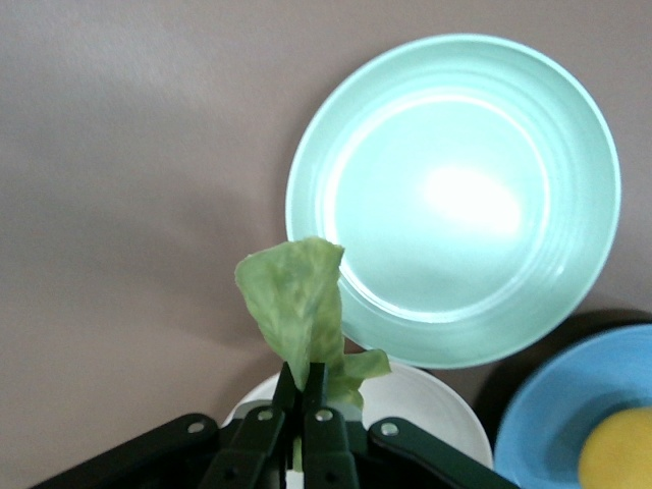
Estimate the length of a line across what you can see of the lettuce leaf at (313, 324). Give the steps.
Real size: about 6.6 cm
Edge pixels: (280, 243), (348, 409)
Size in pixels = sqrt((348 - 280)^2 + (409 - 243)^2) = 179 px
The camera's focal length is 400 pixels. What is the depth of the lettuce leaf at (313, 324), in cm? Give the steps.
Depth = focal length * real size / size in pixels = 400 * 6.6 / 179 = 14.7 cm
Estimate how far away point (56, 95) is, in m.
0.24
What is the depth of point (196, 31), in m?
0.23
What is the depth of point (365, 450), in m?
0.11
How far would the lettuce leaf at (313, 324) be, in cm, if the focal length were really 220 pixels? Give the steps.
Depth = focal length * real size / size in pixels = 220 * 6.6 / 179 = 8.1 cm
